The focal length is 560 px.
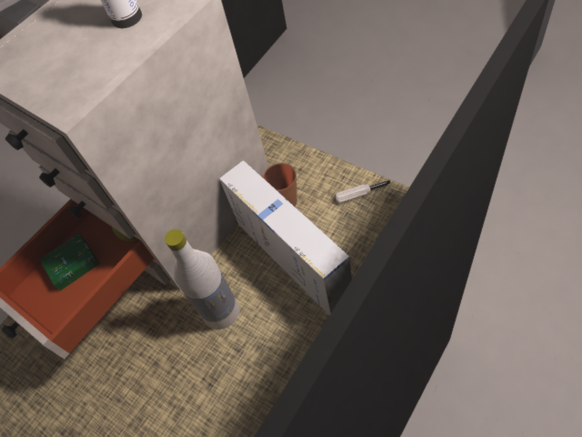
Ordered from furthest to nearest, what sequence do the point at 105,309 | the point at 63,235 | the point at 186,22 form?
the point at 63,235
the point at 105,309
the point at 186,22

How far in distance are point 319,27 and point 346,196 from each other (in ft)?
5.579

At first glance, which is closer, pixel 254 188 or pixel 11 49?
pixel 11 49

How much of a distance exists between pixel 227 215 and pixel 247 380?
0.341 m

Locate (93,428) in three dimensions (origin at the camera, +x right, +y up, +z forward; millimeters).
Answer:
(-367, -389, 1036)

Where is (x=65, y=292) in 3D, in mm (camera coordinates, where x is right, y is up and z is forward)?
(-428, -141, 1063)

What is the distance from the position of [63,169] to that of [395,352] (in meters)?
0.589

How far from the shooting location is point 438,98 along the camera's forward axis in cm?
233.2

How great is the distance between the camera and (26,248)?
1.060 meters

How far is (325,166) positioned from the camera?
4.200ft

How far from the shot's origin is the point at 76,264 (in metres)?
1.060

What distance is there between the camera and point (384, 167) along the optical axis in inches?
86.05

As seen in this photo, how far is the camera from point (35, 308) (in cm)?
105.5

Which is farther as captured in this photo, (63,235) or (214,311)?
(63,235)

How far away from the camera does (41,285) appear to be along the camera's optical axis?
1080 millimetres

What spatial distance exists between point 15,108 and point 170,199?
289mm

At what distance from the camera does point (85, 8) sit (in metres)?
0.884

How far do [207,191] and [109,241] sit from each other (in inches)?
8.89

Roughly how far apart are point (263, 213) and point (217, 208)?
0.148 meters

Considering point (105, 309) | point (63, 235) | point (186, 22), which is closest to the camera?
point (186, 22)

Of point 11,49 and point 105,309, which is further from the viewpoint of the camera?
point 105,309

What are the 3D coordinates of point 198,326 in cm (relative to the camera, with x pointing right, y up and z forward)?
(-18.4, -21.5, 111.5)

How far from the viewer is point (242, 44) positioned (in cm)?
243.6
